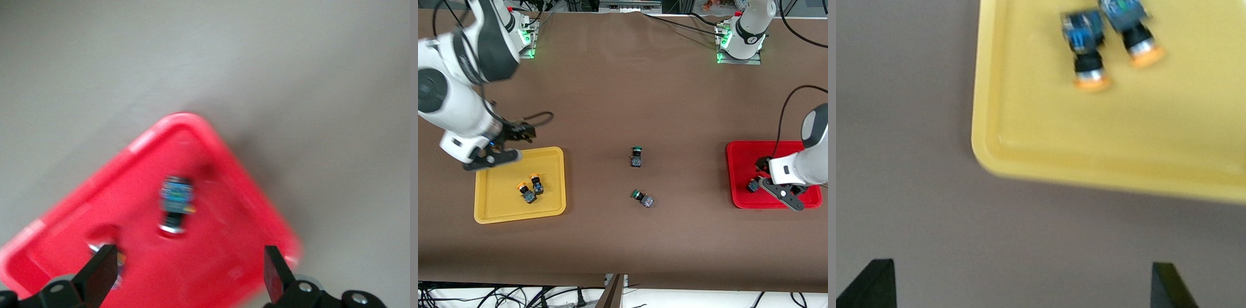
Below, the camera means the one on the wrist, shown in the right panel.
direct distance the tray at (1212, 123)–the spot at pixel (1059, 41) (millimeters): 186
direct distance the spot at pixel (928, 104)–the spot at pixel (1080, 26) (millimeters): 187
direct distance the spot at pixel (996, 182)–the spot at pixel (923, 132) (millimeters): 97
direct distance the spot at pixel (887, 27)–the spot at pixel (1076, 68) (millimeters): 203
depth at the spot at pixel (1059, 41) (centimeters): 44.6
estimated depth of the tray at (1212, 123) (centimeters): 46.4
